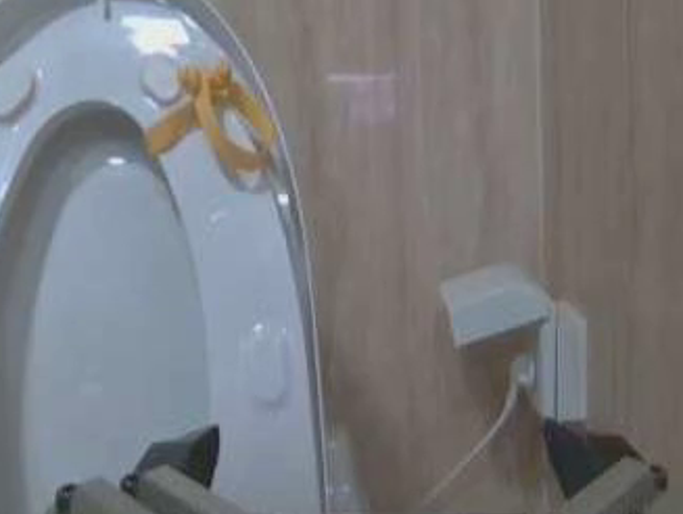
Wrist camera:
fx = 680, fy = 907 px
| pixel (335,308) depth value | 89.5 cm |
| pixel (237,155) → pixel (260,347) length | 12.0 cm |
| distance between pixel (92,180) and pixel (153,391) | 15.2 cm |
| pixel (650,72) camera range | 57.7 cm |
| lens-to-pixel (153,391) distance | 59.9 cm |
